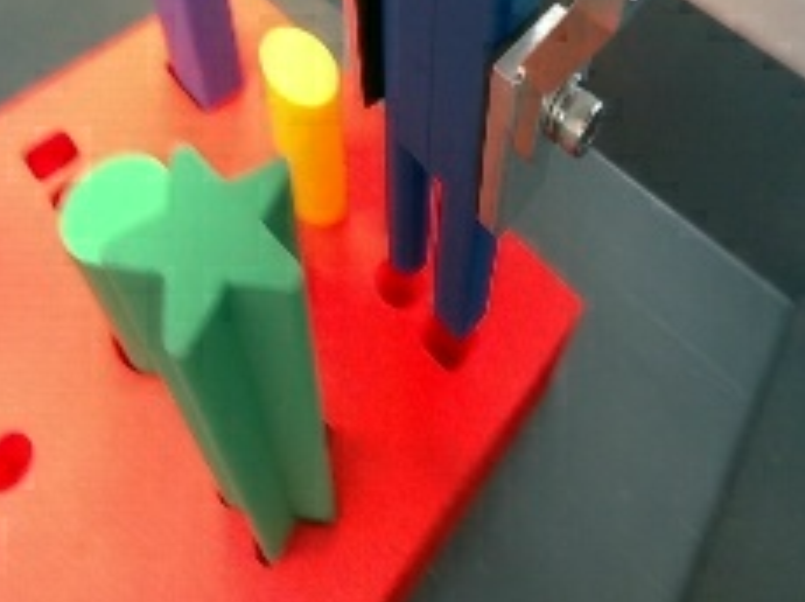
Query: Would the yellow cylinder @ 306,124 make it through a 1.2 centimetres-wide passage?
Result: no
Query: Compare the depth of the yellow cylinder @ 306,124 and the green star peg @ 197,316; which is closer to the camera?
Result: the green star peg
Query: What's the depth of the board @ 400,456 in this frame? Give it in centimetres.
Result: ~18.3 centimetres
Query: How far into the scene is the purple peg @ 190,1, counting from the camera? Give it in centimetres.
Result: ~21.6 centimetres
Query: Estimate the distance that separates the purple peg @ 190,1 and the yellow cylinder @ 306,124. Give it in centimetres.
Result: ~7.1 centimetres
